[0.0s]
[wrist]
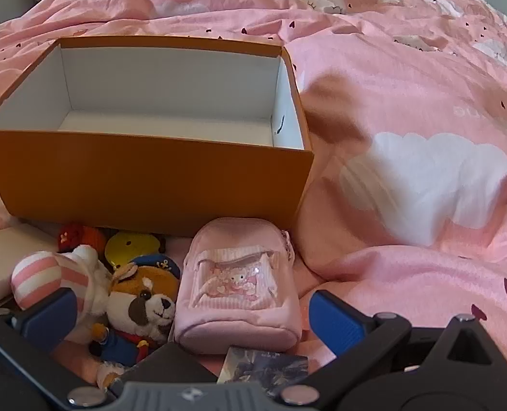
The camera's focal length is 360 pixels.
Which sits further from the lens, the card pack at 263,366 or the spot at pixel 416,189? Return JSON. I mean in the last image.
{"answer": "spot at pixel 416,189"}
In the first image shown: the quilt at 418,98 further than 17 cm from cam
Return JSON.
{"answer": true}
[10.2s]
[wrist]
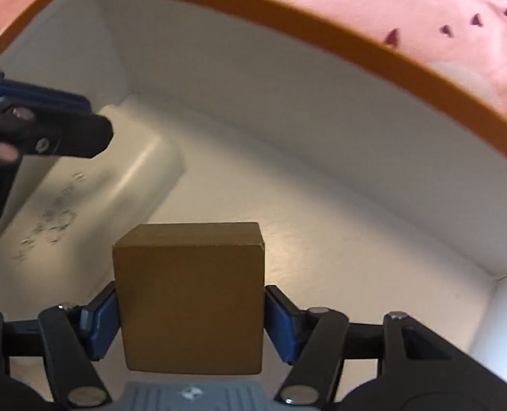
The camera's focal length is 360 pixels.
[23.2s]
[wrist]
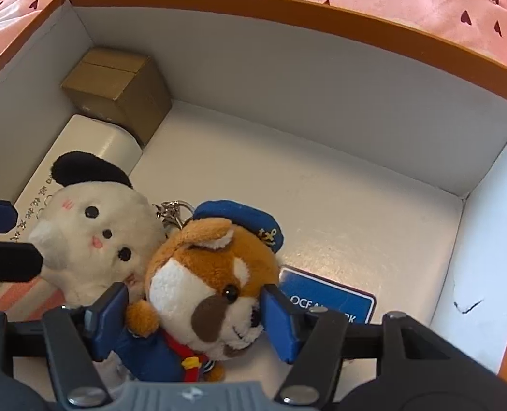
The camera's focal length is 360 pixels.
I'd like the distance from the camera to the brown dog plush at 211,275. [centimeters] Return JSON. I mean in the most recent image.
{"answer_cm": 14.0}
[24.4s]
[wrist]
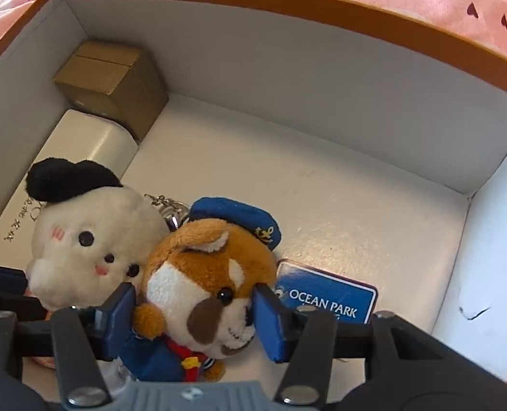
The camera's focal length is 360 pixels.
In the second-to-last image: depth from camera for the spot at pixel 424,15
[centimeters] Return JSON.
{"answer_cm": 23.3}
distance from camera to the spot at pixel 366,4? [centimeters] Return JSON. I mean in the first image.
{"answer_cm": 84.9}
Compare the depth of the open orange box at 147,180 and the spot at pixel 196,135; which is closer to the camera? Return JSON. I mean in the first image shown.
{"answer": "open orange box at 147,180"}
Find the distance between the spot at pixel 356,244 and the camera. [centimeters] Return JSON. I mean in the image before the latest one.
{"answer_cm": 22.3}
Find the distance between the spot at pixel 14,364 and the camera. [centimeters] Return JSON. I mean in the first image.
{"answer_cm": 5.6}
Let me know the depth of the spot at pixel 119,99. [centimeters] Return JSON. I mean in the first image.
{"answer_cm": 47.5}
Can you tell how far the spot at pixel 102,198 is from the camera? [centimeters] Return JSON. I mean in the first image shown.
{"answer_cm": 31.5}
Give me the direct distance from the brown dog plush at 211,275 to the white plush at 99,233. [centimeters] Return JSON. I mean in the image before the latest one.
{"answer_cm": 6.9}
